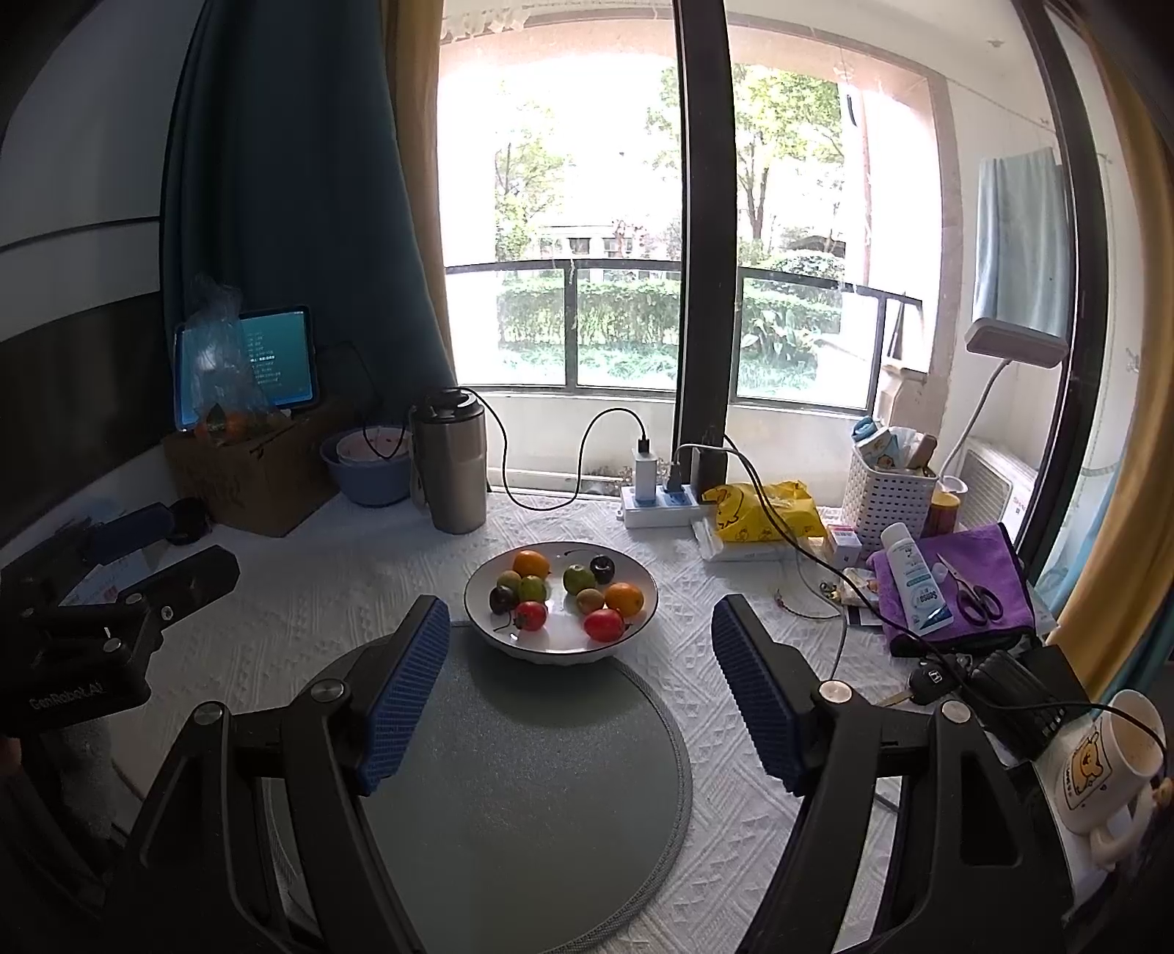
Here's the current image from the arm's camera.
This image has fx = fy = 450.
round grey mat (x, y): (529, 778)
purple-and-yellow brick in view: no
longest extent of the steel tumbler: 7.1 inches
